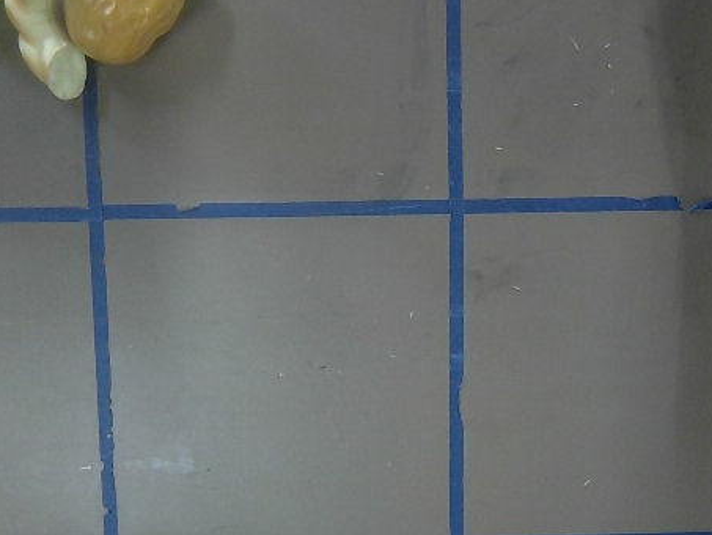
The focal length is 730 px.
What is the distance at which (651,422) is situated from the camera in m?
0.496

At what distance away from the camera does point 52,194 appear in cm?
50.7

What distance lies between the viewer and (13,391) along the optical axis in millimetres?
513

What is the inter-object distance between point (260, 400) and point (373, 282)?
0.373 feet

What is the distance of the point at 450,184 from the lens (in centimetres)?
49.5

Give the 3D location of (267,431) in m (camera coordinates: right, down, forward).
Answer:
(-0.061, 0.115, 0.507)

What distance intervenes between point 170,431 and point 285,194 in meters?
0.183

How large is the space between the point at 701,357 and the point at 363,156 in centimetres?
27.2

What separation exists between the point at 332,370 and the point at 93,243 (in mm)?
183

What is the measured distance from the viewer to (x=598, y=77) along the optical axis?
0.488 metres

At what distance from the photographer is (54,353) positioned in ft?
1.676

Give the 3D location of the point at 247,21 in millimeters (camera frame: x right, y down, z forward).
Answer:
(-71, -162, 497)

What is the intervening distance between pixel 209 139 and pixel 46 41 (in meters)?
0.112

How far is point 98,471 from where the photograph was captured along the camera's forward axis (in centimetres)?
51.3

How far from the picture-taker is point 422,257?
0.498 m

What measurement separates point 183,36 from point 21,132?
0.126 meters

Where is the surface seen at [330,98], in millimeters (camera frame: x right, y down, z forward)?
(-16, -112, 496)

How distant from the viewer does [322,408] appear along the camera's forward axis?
505mm
